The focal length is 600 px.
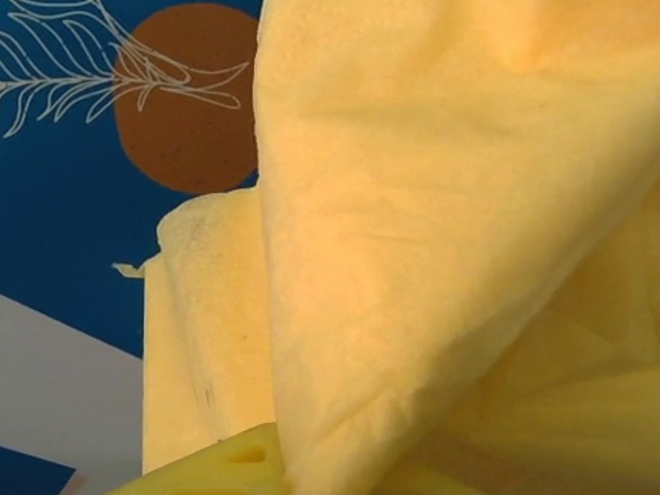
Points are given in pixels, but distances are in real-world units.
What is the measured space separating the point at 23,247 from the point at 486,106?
1.530 ft

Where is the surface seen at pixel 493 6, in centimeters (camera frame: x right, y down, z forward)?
(2.0, -2.9, 7.4)

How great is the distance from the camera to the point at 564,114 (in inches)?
2.69

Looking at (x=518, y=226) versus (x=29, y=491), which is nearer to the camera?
(x=518, y=226)

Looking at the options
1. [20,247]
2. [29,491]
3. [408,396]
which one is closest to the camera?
[408,396]

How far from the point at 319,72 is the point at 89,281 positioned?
0.468 m

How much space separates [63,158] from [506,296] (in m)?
0.457

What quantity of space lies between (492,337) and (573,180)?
0.019 metres

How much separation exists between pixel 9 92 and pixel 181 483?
1.415 ft

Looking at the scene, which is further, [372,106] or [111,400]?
[111,400]

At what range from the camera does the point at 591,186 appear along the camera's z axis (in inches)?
2.59

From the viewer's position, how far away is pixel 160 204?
1.671 ft

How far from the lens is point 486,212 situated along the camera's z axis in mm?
64

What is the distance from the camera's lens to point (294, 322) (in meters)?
0.069

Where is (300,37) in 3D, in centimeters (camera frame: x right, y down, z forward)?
(-0.4, -2.8, 7.9)

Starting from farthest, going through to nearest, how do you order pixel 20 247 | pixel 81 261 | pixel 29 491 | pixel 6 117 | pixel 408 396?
1. pixel 29 491
2. pixel 81 261
3. pixel 20 247
4. pixel 6 117
5. pixel 408 396

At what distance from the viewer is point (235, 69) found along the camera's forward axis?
1.669 ft

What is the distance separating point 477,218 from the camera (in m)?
0.064

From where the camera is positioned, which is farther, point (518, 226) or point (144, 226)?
point (144, 226)

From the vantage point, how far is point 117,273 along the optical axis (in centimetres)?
50.8

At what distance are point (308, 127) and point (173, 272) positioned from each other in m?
0.066

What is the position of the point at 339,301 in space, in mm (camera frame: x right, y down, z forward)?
(1, 6, 65)

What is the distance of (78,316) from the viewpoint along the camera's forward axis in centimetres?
50.1
